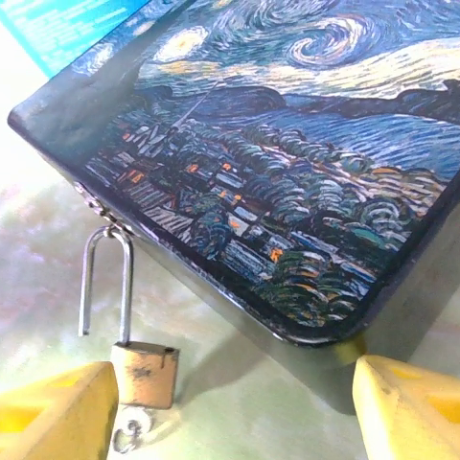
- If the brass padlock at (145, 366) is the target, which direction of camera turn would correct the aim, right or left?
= left
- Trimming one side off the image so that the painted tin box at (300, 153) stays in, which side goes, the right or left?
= left
